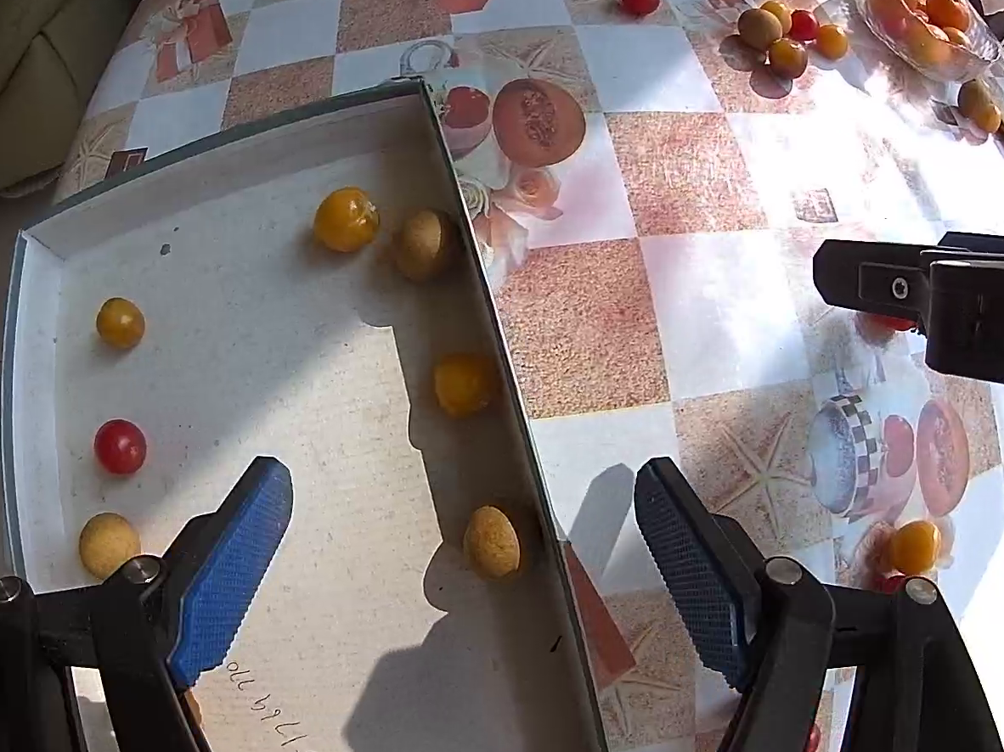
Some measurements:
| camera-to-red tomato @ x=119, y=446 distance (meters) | 0.165 |
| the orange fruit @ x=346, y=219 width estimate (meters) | 0.024 |
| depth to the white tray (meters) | 0.149 |
